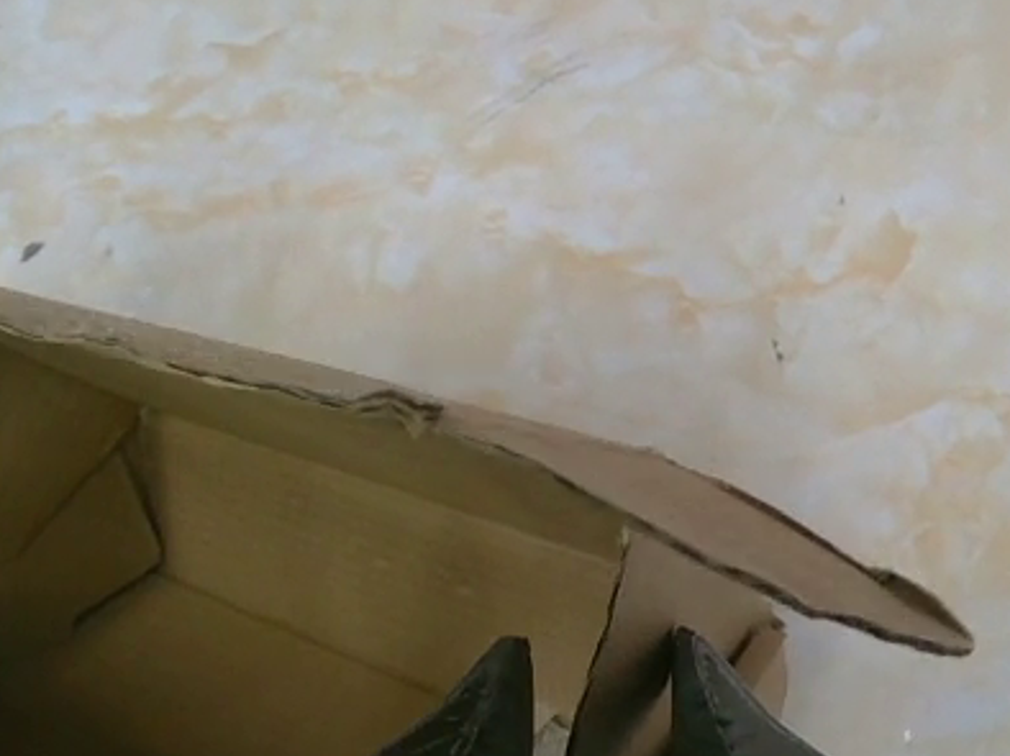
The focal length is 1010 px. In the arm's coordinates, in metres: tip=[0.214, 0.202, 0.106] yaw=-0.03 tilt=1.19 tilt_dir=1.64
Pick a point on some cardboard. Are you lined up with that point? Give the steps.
Cardboard: pixel (175, 570)
Going straight down, the gripper lands at: (698, 727)
Offset right in the image ≈ -0.139 m
Offset up in the image ≈ 0.043 m
Image right, in the arm's axes = (cos(yaw), sin(yaw)) = (cos(-0.03), sin(-0.03)) = (1.000, -0.030)
Image up, in the arm's axes = (-sin(yaw), cos(yaw)) = (0.030, 1.000)
Move = offset right × image right + offset up × image up = -0.139 × (1.000, -0.030) + 0.043 × (0.030, 1.000) = (-0.138, 0.047) m
Target = tip + move = (0.214, 0.202) + (-0.138, 0.047) = (0.076, 0.249) m
Distance to move = √((-0.138)² + 0.047²) = 0.146 m
Lined up (within 0.02 m)? 0.146 ≥ 0.02, so no
